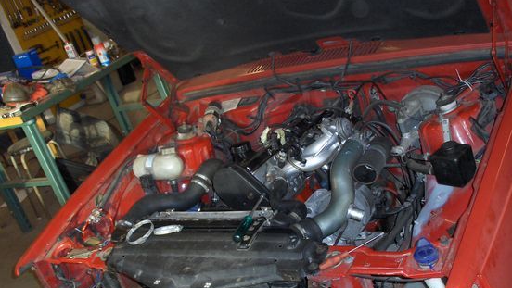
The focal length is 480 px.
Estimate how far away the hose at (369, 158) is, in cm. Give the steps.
Endpoints: (385, 138), (360, 183)
Real size ≈ 16.9 cm
Apparent size = √((385 - 360)² + (183 - 138)²) = 51 px
Distance from the camera = focal length · real size / apparent size = 480 · 16.9 / 51 = 159.1 cm
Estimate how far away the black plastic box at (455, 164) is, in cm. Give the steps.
Endpoints: (429, 162), (476, 162)
Real size ≈ 13.6 cm
Apparent size = 476 - 429 = 47 px
Distance from the camera = focal length · real size / apparent size = 480 · 13.6 / 47 = 138.9 cm
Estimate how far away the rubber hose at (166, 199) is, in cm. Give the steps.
Endpoints: (122, 219), (222, 162)
Real size ≈ 43.2 cm
Apparent size = √((222 - 122)² + (219 - 162)²) = 115 px
Distance from the camera = focal length · real size / apparent size = 480 · 43.2 / 115 = 180.3 cm
